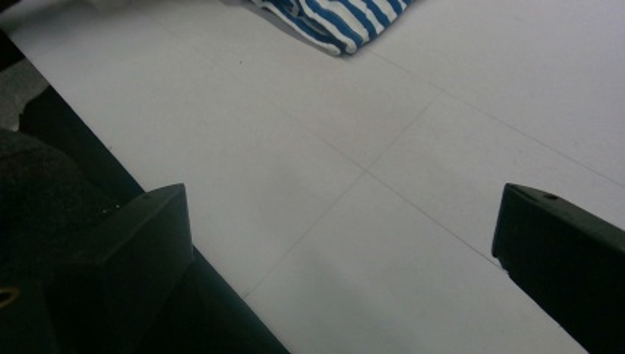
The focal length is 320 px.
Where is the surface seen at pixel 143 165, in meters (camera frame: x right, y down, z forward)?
(-0.120, -0.008, 0.229)

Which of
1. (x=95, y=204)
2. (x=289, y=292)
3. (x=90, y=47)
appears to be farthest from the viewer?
(x=90, y=47)

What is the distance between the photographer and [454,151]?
0.21 meters

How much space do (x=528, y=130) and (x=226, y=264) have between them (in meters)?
0.22

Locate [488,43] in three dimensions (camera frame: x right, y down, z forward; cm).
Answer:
(14.5, -10.9, 26.2)

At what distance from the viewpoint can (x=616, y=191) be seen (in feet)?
0.64

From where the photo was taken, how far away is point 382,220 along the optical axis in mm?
196

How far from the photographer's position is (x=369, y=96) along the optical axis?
0.24 meters

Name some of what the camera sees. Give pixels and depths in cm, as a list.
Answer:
- striped cloth (332, 18): 26.2 cm

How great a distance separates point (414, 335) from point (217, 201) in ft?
0.46

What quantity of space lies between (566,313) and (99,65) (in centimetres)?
35.0

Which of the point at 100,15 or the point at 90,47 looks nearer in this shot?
the point at 90,47

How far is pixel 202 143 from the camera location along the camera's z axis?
0.23 metres

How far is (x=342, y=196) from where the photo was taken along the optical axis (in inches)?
8.08

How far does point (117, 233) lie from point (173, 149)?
0.599ft

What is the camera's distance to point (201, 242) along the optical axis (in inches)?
7.78

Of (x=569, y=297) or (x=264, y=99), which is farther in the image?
(x=264, y=99)

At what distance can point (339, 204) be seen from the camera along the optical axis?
203 mm
